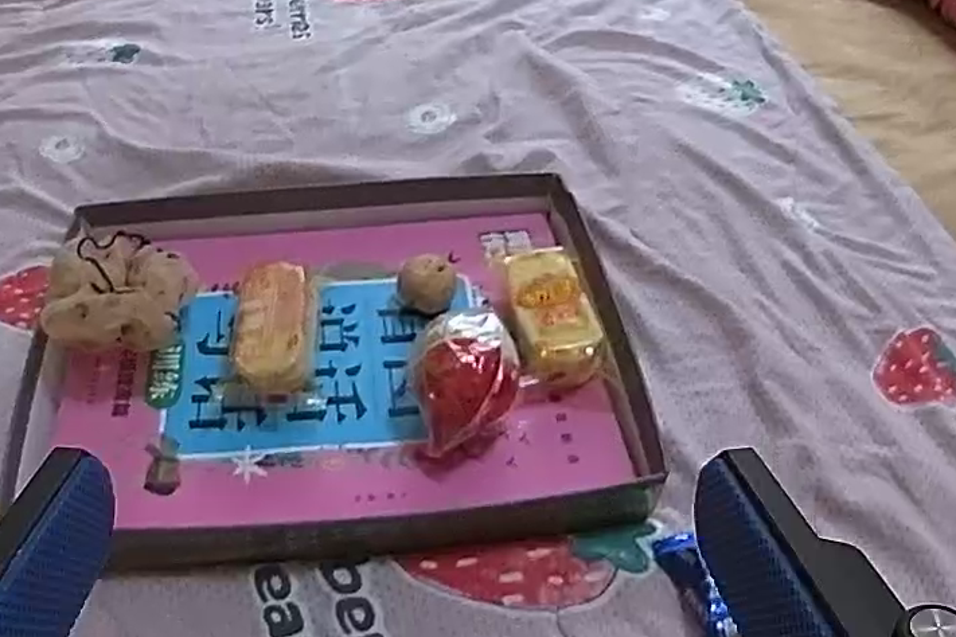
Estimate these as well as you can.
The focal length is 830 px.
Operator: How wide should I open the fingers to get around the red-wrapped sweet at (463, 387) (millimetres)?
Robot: 49 millimetres.
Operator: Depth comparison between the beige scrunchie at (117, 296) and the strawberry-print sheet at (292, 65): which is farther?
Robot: The strawberry-print sheet.
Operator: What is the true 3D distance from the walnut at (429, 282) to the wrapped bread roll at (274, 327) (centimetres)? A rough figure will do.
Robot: 9 centimetres.
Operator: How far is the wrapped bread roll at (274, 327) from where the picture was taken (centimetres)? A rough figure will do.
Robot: 42 centimetres.
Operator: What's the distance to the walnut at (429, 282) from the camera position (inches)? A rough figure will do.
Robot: 18 inches.
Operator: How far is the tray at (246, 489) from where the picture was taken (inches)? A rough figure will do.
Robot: 15 inches.
